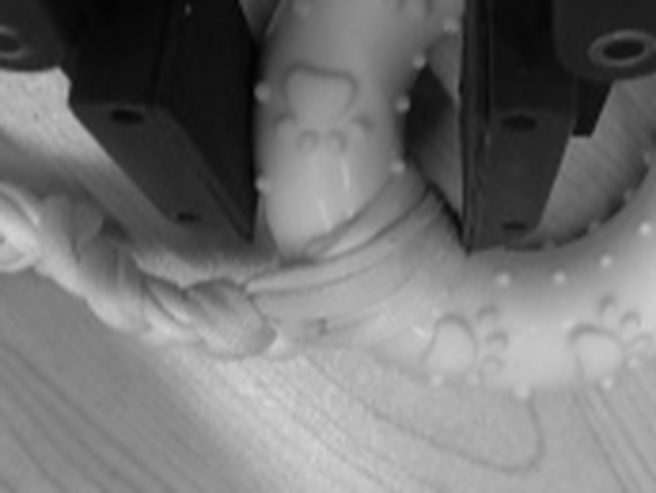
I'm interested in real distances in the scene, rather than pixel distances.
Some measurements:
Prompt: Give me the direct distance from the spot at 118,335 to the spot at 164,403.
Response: 1.3 cm.

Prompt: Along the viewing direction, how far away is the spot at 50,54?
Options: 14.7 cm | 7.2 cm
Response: 7.2 cm

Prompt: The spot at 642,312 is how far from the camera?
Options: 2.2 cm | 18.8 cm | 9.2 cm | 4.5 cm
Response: 9.2 cm

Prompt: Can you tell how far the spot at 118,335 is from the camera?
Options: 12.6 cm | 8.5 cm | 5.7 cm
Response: 12.6 cm

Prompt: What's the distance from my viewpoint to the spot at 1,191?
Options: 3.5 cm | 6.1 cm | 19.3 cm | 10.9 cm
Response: 10.9 cm

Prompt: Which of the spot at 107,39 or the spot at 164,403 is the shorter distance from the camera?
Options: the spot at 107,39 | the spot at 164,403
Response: the spot at 107,39

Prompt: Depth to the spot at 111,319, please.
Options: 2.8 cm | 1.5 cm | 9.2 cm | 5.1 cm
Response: 9.2 cm

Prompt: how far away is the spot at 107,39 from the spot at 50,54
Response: 0.5 cm.

